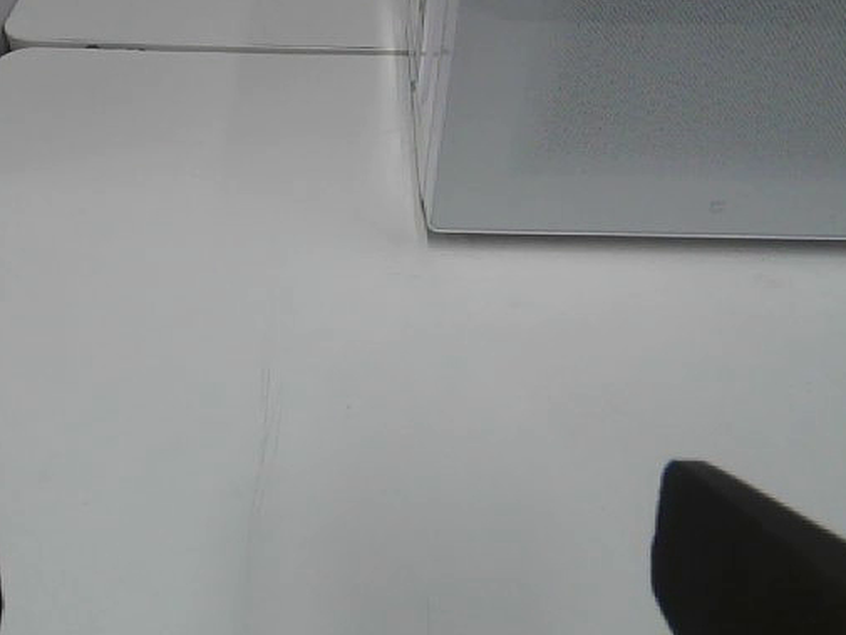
<question>Does the microwave at column 634, row 103 lie on the left-hand or right-hand side of the gripper?</question>
<answer>Right.</answer>
<question>Distance the end effector must still advance to come level with the microwave at column 634, row 103 (mm)? No need to be exact.</question>
<answer>371mm.</answer>
